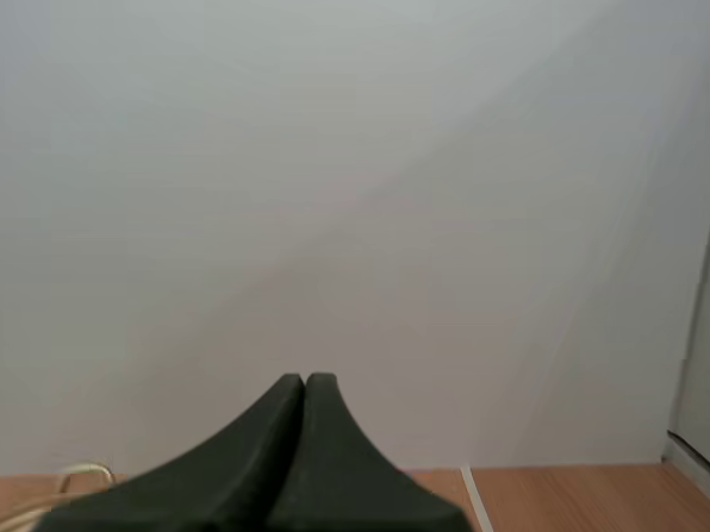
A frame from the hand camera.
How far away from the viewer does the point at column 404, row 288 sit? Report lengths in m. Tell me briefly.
Depth: 0.514 m.

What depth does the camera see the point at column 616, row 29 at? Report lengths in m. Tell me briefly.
Approximately 0.448 m.

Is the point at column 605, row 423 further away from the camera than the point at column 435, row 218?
Yes.

